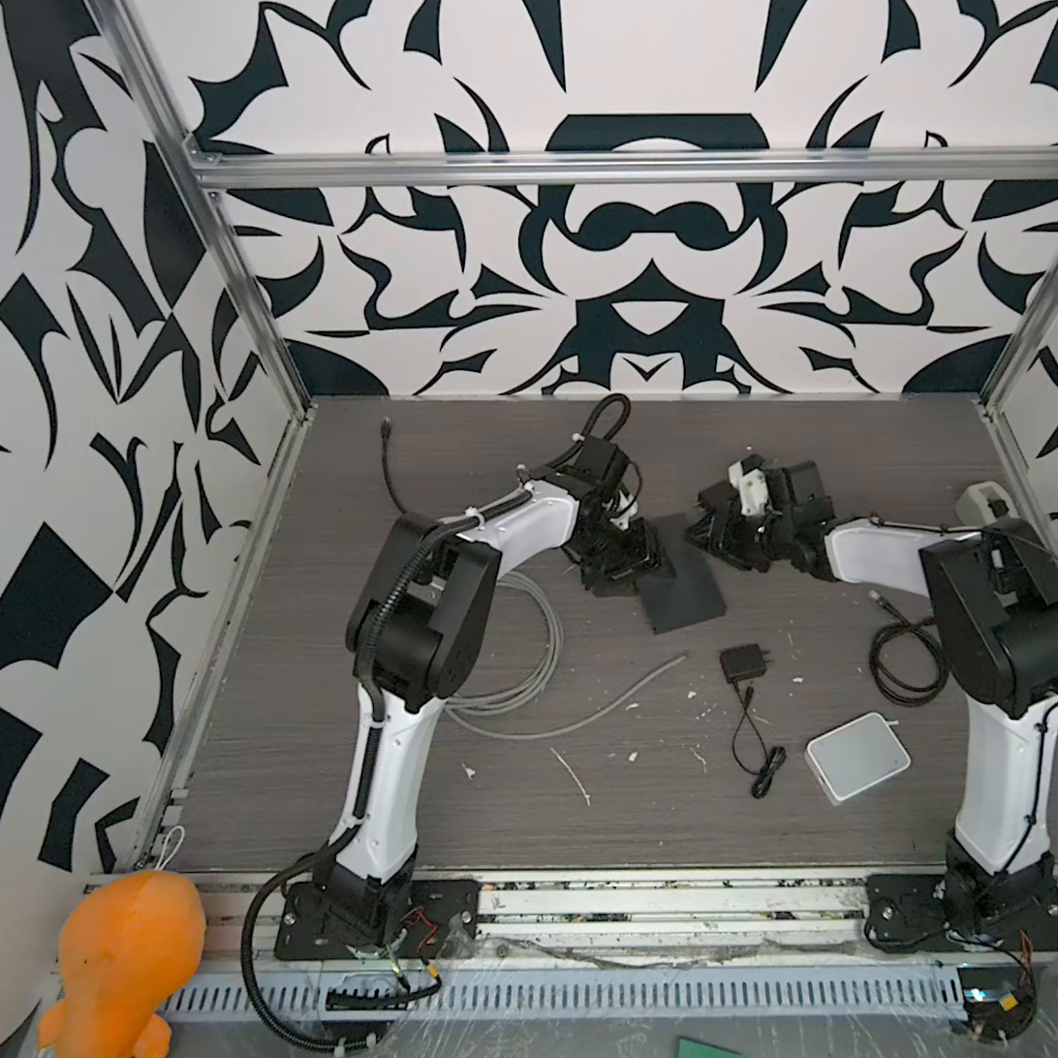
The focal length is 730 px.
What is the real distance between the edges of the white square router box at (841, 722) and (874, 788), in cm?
7.6
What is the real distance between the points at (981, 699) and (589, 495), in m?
0.402
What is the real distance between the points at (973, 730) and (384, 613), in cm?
48.6
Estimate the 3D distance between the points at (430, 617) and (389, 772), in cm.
14.7
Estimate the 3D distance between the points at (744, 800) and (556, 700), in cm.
25.0
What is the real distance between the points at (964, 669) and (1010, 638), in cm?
4.7
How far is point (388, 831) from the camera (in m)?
0.624
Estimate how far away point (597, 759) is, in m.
0.864
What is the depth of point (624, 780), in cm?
85.1
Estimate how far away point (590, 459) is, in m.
0.856
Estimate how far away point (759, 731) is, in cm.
87.9
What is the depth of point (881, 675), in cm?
92.7
